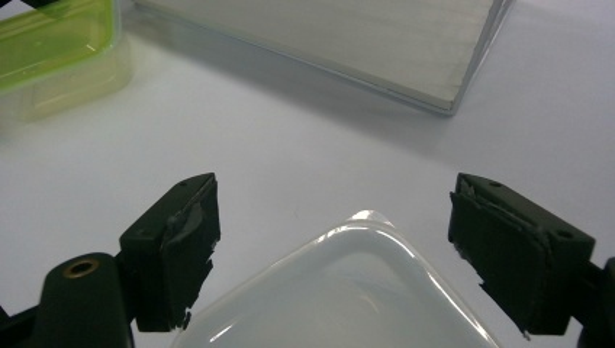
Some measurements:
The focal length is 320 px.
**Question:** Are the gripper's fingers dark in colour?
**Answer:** Yes, the gripper's fingers are black or very dark.

**Question:** Tell me the distance from the camera to the green container seen at x=55, y=39. Answer in centimeters. Tell me briefly.
**Answer:** 31.1 cm from the camera.

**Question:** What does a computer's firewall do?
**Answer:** Blocks unwanted network traffic

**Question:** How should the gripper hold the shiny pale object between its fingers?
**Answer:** Gently, by its rim

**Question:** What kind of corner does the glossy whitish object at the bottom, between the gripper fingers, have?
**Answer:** Its corner is rounded.

**Question:** From where this photo was taken, how far away is the spot at x=479, y=55? Answer in centimeters. Tell me briefly.
**Answer:** The spot at x=479, y=55 sits about 21.4 cm away.

**Question:** What depth would a depth sensor at the camera report for the spot at x=99, y=279? Answer in centimeters. Tell me briefly.
**Answer:** It's roughly 6.0 cm from the lens.

